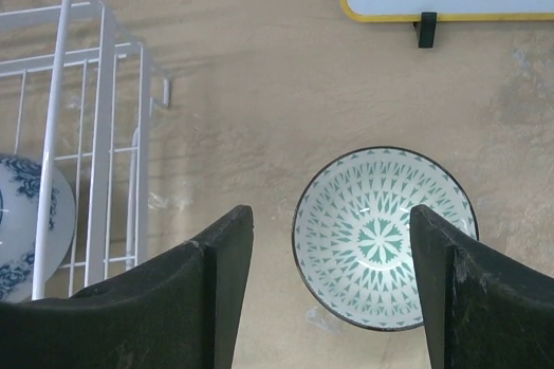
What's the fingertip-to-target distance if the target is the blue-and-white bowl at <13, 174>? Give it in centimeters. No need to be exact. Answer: 26 centimeters
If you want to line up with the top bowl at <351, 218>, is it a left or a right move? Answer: right
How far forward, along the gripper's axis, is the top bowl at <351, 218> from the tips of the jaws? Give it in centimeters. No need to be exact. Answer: 8 centimeters
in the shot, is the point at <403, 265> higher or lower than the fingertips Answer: lower
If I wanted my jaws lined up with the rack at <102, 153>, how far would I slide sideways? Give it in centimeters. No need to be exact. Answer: 14 centimeters to the left
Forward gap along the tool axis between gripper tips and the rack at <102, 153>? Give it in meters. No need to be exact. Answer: 0.09 meters
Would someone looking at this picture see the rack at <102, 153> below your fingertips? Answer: no
